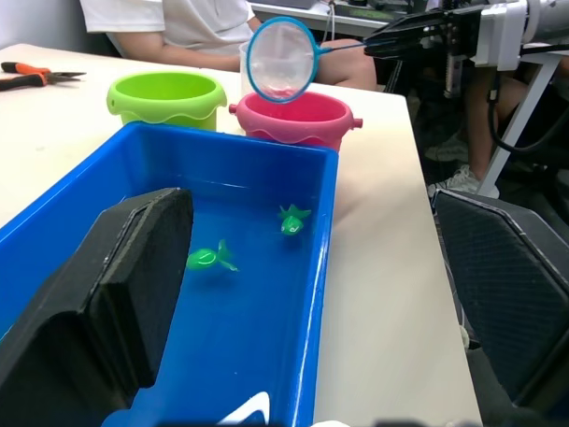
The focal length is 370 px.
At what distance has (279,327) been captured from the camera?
242 mm

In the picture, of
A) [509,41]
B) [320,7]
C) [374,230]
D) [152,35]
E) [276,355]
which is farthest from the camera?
[320,7]

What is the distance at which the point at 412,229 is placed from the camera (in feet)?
1.20

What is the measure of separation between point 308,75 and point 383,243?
0.573 feet

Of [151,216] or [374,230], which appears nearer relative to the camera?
[151,216]

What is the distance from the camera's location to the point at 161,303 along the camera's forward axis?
0.07 metres

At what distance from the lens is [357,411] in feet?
0.69

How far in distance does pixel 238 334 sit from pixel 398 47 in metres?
0.28

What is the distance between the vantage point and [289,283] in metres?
0.27

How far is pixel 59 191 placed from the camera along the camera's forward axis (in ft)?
0.80

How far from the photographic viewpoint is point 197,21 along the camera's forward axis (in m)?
0.87

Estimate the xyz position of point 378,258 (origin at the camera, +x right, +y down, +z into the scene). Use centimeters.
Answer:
(8.4, 4.0, 32.6)

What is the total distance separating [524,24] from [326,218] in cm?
23.0

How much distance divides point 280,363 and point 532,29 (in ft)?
1.07

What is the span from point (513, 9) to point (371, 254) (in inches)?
8.79

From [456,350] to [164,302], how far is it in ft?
0.80

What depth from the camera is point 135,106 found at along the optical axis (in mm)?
336

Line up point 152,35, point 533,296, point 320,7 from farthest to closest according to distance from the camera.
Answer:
point 320,7
point 152,35
point 533,296

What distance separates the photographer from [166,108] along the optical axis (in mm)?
336

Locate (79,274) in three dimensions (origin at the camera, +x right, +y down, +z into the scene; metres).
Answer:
(-0.033, 0.010, 0.059)

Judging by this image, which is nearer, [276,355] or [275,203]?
[276,355]

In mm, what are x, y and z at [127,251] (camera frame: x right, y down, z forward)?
(-27, 7, 62)
